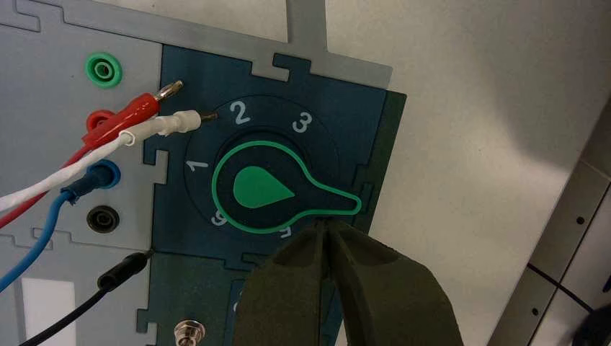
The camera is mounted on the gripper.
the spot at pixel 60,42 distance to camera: 122 mm
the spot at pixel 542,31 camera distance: 228 mm
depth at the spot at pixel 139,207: 149 mm
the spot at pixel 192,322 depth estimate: 173 mm
